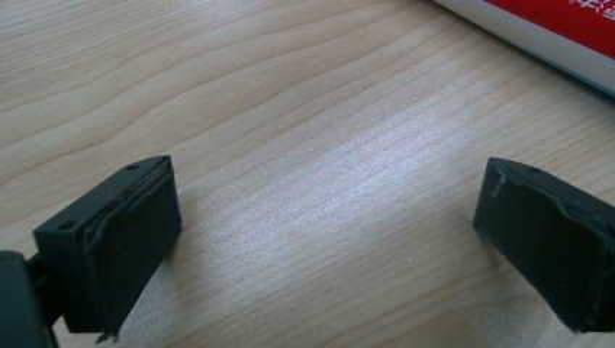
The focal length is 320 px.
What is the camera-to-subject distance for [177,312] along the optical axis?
9.1 cm

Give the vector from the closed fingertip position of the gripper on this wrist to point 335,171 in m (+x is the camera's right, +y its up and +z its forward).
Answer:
(0.000, 0.003, -0.003)

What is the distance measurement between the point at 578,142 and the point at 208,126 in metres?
0.135

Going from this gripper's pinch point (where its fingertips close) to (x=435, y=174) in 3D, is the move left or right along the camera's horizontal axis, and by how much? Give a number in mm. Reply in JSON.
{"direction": "right", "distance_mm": 35}

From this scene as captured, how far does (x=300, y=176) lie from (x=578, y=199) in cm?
7.3

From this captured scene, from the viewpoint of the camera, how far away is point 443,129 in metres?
0.116

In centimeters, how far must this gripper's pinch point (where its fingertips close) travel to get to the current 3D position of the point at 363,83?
4.1

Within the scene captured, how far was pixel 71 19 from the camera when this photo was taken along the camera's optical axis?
0.133 metres

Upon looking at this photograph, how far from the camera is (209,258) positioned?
0.319 ft

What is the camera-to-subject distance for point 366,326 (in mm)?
91

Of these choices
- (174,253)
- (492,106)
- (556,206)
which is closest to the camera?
(556,206)

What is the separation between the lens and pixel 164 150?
111mm

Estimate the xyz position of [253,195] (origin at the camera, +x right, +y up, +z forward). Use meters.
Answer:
(-0.018, -0.007, 0.105)

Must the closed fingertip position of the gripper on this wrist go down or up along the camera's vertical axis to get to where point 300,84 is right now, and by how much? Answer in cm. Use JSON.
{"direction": "up", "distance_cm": 3.7}

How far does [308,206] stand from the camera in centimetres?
10.4

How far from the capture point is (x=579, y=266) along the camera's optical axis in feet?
0.199

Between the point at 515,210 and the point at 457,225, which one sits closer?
the point at 515,210

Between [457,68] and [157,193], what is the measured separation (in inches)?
4.68

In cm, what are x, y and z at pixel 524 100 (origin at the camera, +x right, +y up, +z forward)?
(8.4, 2.9, 12.1)

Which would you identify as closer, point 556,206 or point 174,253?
point 556,206

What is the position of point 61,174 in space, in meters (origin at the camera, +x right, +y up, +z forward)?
(-0.084, 0.000, 0.106)

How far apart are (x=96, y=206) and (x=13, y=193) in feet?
0.229

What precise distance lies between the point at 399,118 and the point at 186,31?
95 millimetres

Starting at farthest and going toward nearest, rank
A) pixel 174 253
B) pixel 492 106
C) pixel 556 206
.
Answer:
pixel 492 106
pixel 174 253
pixel 556 206

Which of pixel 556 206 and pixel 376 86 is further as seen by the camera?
pixel 376 86

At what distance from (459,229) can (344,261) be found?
1.54 inches

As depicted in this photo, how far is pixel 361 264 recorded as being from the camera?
97mm
